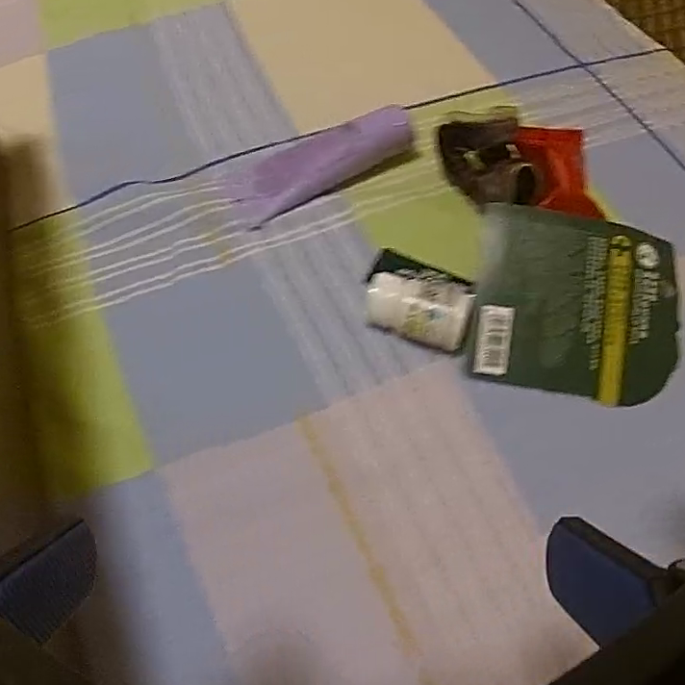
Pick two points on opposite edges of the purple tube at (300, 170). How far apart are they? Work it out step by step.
Physical span ~ 10.7 cm
Endpoints: (239, 202), (408, 116)
Apparent span = sqrt((408 - 239)**2 + (202 - 116)**2) = 190 px
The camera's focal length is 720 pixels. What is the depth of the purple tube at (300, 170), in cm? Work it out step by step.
Distance = focal length * physical span / apparent span = 720 * 10.7 / 190 = 40.5 cm
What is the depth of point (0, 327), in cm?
29.6
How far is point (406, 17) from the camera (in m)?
0.494
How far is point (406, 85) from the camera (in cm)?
45.1
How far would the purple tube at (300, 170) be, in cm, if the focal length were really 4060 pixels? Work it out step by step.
Distance = focal length * physical span / apparent span = 4060 * 10.7 / 190 = 228.6 cm
